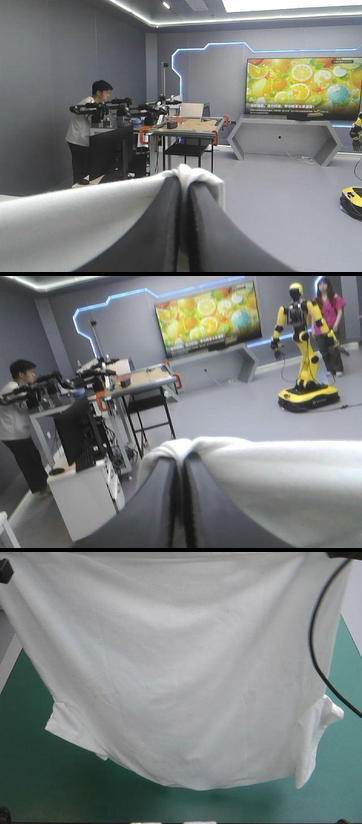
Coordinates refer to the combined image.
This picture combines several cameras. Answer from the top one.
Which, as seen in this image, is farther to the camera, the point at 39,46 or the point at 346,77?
the point at 346,77

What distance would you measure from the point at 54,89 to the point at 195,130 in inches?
68.97

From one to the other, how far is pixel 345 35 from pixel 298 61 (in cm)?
78.5

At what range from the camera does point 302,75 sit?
4878mm

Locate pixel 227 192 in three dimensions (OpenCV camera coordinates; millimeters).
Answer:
(611, 917, 3667)

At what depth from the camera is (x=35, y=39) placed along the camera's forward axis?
2878 millimetres

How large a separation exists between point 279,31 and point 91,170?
412.0 cm

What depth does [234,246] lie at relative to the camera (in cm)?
7.0

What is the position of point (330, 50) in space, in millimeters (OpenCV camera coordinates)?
(2498, -1203, 4676)

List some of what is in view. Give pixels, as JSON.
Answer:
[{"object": "T-shirt", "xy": [68, 221]}]

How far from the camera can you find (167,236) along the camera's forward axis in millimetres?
75

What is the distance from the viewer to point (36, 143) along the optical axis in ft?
10.048

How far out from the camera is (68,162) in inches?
144.91

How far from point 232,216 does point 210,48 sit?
334.5 cm

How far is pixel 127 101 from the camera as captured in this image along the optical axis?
3324 mm

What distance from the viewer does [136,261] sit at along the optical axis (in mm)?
62

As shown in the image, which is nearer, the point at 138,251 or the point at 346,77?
the point at 138,251

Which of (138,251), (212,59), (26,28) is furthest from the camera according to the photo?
(212,59)
